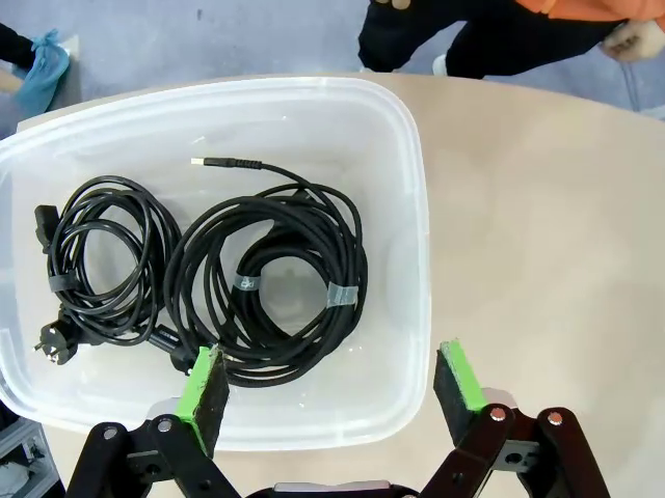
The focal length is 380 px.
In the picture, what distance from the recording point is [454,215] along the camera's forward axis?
31.2 cm

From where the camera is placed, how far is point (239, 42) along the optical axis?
3.692 feet

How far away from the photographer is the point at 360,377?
32.2 cm

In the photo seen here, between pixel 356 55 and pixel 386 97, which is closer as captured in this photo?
pixel 386 97

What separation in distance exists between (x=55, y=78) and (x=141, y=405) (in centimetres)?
140.0

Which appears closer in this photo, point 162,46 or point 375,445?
point 375,445

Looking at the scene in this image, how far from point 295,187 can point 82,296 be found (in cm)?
19.5

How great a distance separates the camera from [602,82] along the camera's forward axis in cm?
113.9

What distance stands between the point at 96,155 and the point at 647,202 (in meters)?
0.545

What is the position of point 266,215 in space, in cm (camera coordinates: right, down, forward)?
(-4.6, -2.9, 26.0)

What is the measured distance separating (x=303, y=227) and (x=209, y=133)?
0.303 ft

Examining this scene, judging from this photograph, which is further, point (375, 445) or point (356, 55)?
point (356, 55)

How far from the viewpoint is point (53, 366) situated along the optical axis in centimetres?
31.8

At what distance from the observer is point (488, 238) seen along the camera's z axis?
31.3cm

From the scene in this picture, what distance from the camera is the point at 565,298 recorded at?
319 millimetres

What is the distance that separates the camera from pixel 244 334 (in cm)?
28.2

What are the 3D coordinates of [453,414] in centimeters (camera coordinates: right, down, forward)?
(4.1, 5.3, 11.4)
